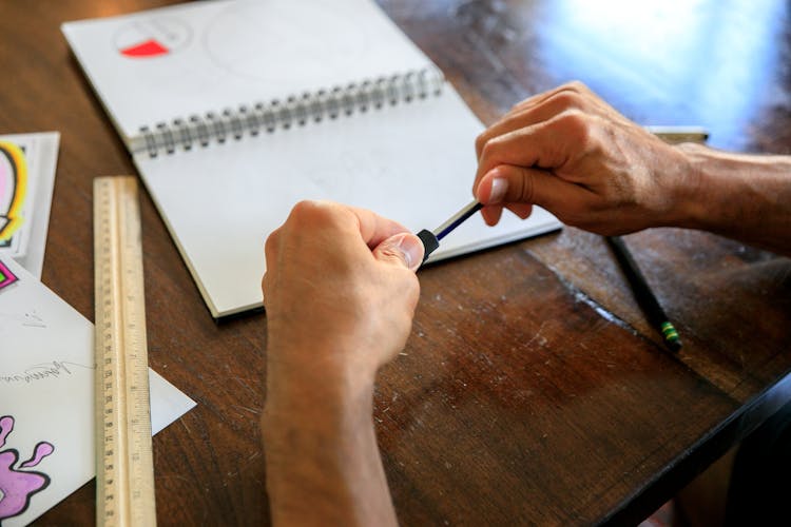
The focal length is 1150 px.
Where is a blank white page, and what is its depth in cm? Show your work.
Location: (322, 168)
Opposite edges: (164, 215), (550, 215)
Size in the image = 550 − 164 = 386 px
Actual size ≈ 24.1 cm
Depth = focal length × actual size / size in the image = 1150 × 24.1 / 386 = 71.8 cm
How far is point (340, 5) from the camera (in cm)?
87.3
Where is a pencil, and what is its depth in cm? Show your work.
Location: (644, 294)
Opposite edges: (611, 236), (677, 350)
Size in the image = √((677 − 611)² + (350 − 236)²) = 132 px
Actual size ≈ 7.7 cm
Depth = focal length × actual size / size in the image = 1150 × 7.7 / 132 = 67.1 cm
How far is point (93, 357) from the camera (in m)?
0.616
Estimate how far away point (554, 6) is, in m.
0.909
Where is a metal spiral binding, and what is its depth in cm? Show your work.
Location: (288, 112)
Opposite edges: (132, 145), (442, 80)
Size in the image = √((442 − 132)² + (145 − 80)²) = 317 px
Actual size ≈ 20.8 cm
Depth = focal length × actual size / size in the image = 1150 × 20.8 / 317 = 75.5 cm
